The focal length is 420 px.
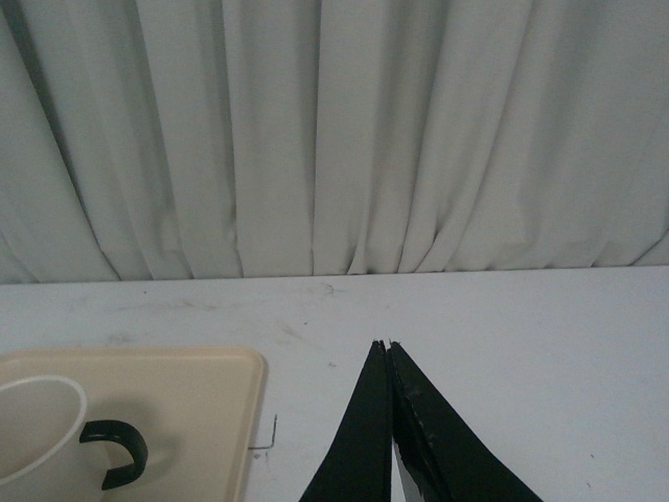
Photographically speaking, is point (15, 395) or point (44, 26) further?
point (44, 26)

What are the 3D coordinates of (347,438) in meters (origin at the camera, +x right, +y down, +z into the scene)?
(0.002, 0.030, 0.068)

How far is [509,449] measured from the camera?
378 millimetres

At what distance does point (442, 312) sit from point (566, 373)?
0.519ft

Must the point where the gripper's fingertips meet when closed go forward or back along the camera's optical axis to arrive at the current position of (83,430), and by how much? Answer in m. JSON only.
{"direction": "forward", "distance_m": 0.192}

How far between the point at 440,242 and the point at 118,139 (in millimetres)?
421

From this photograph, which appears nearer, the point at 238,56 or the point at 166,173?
the point at 238,56

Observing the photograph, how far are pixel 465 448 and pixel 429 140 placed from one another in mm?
460

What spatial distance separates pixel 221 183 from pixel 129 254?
0.612 ft

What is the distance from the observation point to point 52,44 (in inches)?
16.77

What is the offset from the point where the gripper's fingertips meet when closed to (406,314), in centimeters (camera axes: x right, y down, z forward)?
(8.6, 5.4, 44.8)

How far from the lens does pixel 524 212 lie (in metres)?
0.570

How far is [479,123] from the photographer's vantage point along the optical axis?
0.476 m

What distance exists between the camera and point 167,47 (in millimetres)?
412

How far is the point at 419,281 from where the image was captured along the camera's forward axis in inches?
24.20

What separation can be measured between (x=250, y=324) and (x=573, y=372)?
1.255 feet

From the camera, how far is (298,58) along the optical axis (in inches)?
17.22

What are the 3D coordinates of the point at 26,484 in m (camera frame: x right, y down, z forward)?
(-0.197, 0.146, 0.265)

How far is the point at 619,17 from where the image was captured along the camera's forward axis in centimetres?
42.8

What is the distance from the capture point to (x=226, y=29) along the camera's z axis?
0.404 metres

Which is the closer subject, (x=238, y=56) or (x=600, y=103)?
(x=238, y=56)

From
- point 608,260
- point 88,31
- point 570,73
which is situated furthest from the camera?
point 608,260

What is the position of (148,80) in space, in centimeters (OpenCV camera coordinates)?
(-20.0, -18.9, 44.4)

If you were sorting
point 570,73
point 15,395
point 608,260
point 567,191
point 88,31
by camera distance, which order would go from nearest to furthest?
point 15,395, point 88,31, point 570,73, point 567,191, point 608,260

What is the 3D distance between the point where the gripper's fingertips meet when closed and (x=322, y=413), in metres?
0.339

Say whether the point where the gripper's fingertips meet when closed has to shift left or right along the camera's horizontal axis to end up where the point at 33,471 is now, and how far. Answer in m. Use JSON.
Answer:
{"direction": "left", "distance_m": 0.201}

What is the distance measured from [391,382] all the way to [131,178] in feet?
1.619
